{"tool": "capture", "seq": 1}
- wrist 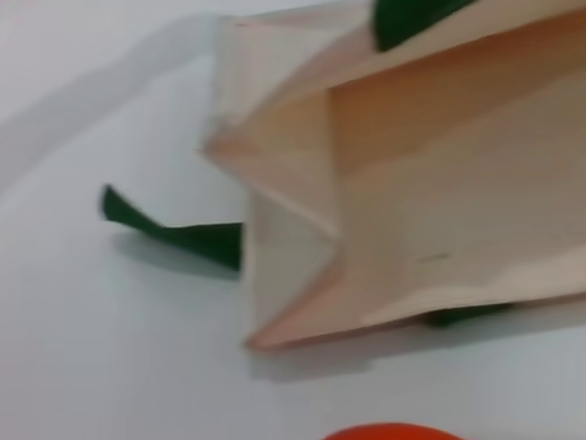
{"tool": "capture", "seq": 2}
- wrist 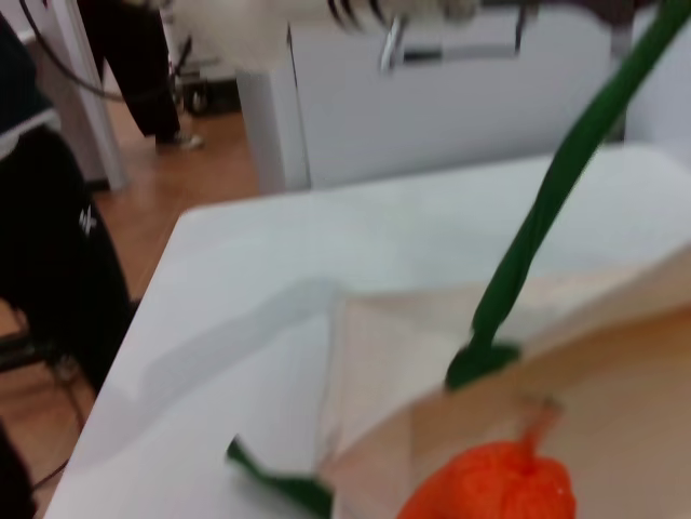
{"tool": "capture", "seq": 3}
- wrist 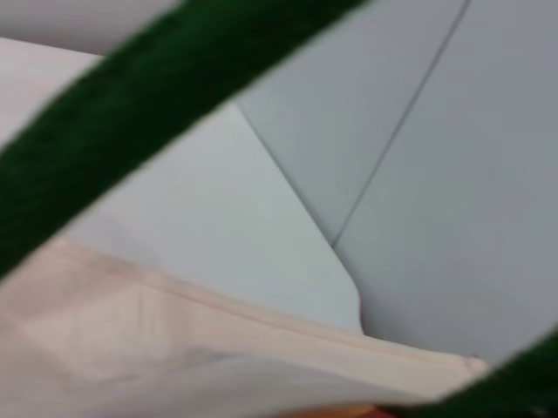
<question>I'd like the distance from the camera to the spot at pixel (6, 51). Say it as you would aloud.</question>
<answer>fifty-seven centimetres</answer>
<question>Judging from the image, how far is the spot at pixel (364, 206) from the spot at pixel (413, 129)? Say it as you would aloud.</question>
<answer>nine centimetres</answer>
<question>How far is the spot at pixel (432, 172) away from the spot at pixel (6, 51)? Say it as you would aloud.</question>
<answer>forty-six centimetres</answer>
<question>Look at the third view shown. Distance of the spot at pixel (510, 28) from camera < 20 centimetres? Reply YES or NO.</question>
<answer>NO</answer>
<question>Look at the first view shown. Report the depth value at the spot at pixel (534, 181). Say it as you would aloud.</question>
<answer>thirty-five centimetres</answer>
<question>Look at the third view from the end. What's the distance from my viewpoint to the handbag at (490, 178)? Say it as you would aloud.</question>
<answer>thirty-six centimetres</answer>
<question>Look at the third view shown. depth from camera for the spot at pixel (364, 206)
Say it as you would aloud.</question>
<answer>forty-seven centimetres</answer>
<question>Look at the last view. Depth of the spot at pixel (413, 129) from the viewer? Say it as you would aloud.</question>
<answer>forty-two centimetres</answer>
